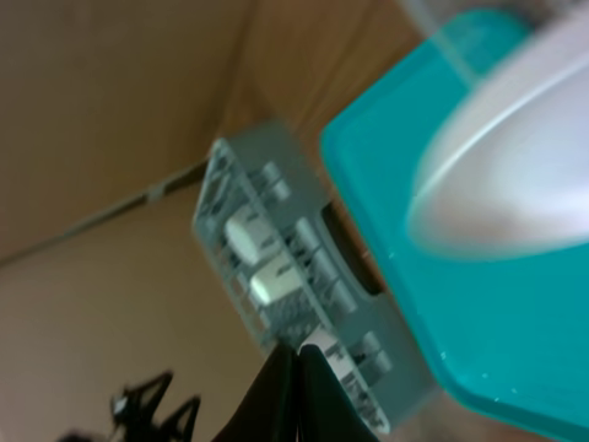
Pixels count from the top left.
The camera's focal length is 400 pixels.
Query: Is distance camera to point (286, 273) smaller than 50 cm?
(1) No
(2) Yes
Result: 1
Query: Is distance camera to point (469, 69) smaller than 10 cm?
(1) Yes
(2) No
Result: 2
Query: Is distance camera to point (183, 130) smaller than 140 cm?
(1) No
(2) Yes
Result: 2
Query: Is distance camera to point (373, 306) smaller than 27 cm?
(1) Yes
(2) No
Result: 2
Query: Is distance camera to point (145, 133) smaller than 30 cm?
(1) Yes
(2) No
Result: 2
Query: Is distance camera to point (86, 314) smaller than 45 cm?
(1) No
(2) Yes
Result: 1
